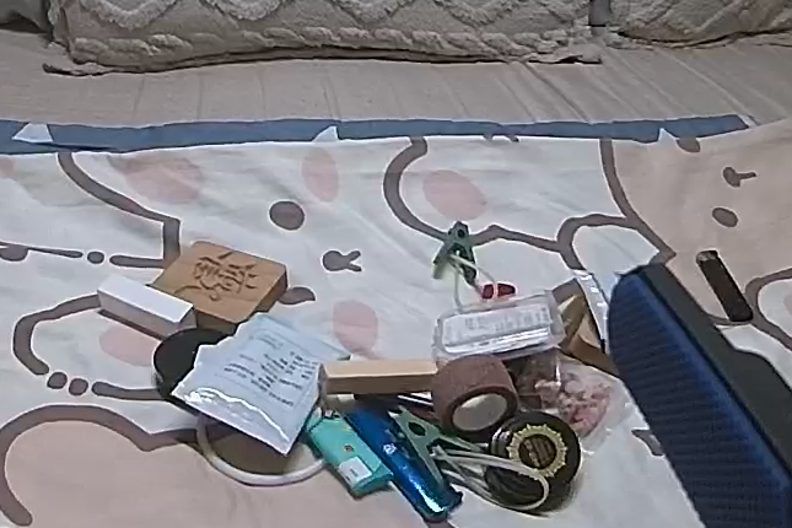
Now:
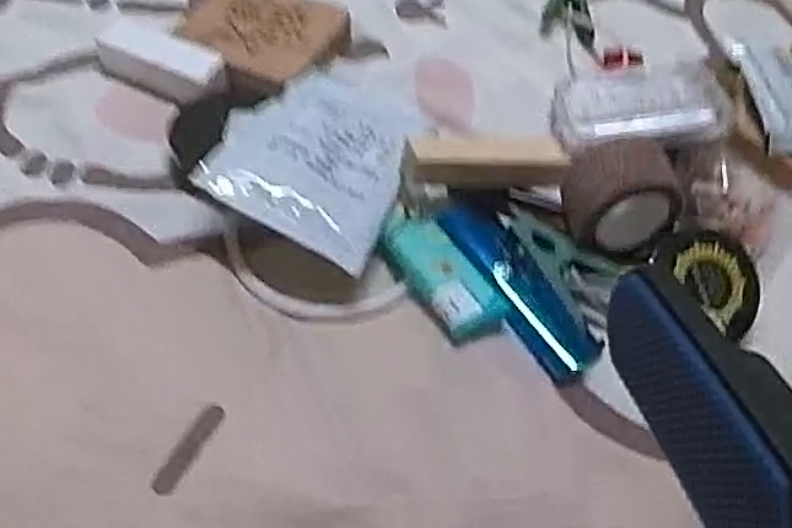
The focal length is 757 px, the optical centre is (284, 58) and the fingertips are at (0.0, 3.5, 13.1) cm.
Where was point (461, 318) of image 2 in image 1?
[358, 481]
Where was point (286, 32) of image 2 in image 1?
[239, 284]
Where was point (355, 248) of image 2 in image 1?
[286, 437]
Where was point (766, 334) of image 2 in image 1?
[593, 483]
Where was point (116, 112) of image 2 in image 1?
[114, 343]
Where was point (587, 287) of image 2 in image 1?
[449, 458]
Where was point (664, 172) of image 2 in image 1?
[503, 378]
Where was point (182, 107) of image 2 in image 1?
[162, 340]
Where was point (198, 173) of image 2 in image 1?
[176, 388]
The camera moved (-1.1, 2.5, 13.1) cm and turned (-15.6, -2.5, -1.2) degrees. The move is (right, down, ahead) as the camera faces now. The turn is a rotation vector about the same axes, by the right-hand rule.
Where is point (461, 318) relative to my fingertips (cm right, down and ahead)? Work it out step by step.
Match in image 1: (358, 481)
Lens distortion: large, but it has little effect on this depth
With the camera's turn undone = (358, 481) rotated by (15.6, 2.5, 1.2) degrees = (376, 244)
Disparity in x = 376 - 461 = -85 px
Pixels from centre = 376 - 284 = 92 px
Depth = (focal length · move right - pixels from centre · move ahead) / disparity = (757 · (-1.1) - 92 · 13.1) / (-85) = (-832.7 - 1205.2) / (-85) = -2037.9 / (-85) = 24.0 cm
Right of the camera ≈ 6.0 cm
Down from the camera ≈ 8.8 cm
From the fingertips = (right, down, depth) - fingertips = (6.0, 8.8, 24.0) - (0.0, 3.5, 13.1) = (6.0, 5.3, 10.9) cm
Would the fingertips close on that exact spot? no
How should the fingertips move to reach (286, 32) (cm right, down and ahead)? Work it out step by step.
Match in image 1: (239, 284)
Lens distortion: too large to triangulate
Depth ≈ 35.8 cm
Right of the camera = (x - centre x) · depth / focal length = (286 - 284) · 35.8 / 757 = 0.1 cm
Down from the camera = (y - centre y) · depth / focal length = (32 - 58) · 35.8 / 757 = -1.2 cm
From the fingertips = (right, down, depth) - fingertips = (0.1, -1.2, 35.8) - (0.0, 3.5, 13.1) = (0.1, -4.7, 22.7) cm
Would the fingertips close on that exact spot? no
